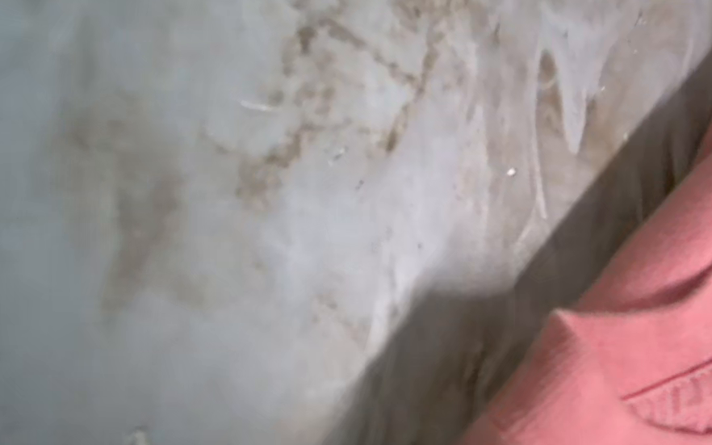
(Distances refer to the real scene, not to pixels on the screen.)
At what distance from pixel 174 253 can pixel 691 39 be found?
0.453ft

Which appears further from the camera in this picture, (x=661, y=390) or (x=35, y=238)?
(x=661, y=390)

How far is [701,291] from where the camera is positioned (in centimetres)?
10.2

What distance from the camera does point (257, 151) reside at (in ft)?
0.280

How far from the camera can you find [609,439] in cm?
8.8

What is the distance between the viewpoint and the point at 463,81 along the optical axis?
0.334ft

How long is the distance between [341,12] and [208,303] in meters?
0.046

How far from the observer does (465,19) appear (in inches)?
4.03

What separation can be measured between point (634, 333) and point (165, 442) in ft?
0.263

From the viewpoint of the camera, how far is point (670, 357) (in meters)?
0.099

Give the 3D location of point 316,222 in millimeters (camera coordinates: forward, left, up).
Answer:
(89, 5, 0)

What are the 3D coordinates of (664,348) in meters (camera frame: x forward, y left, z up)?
(0.098, -0.063, -0.024)

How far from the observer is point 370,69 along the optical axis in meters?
0.094

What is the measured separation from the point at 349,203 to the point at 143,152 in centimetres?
2.8

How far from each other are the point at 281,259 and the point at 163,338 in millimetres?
18

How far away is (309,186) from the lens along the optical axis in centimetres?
8.9

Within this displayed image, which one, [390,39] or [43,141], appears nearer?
[43,141]

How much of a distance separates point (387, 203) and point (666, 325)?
0.201ft

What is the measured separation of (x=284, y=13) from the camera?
8.8cm

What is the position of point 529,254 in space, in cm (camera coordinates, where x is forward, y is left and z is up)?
(10.8, -3.6, -0.6)

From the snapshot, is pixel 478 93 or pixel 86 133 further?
pixel 478 93
